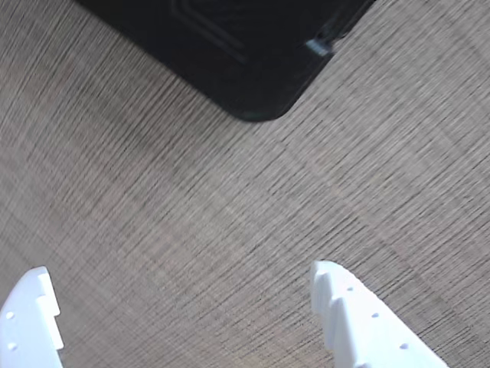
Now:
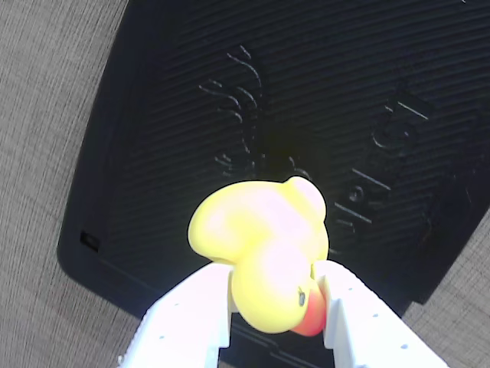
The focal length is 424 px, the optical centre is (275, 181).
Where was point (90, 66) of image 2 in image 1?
out of view
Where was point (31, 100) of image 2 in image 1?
out of view
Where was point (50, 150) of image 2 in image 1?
out of view
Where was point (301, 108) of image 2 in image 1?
out of view
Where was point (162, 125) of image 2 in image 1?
out of view
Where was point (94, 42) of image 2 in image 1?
out of view
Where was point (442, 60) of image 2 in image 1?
out of view
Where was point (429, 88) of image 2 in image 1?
out of view
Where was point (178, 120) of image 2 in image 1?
out of view
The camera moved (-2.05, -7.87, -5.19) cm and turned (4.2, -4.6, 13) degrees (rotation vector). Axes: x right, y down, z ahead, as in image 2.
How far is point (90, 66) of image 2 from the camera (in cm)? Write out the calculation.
In image 1: out of view, so can't triangulate
Estimated depth ≈ 13.5 cm
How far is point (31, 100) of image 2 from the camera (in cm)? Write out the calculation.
In image 1: out of view, so can't triangulate
Estimated depth ≈ 14.5 cm
